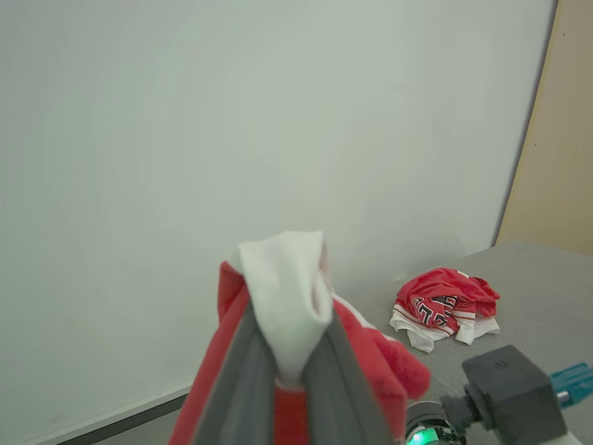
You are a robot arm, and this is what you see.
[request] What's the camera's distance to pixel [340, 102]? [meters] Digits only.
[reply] 0.804
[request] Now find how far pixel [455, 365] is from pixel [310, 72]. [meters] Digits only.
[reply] 0.681
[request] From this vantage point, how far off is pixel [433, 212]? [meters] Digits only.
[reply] 1.219
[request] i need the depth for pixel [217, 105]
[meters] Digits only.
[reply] 0.619
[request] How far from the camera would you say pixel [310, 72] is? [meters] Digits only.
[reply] 0.731
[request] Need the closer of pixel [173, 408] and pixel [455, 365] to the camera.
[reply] pixel [455, 365]
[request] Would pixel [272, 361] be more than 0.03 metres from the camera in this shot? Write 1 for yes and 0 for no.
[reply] 1
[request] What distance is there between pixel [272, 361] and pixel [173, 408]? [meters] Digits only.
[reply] 0.836
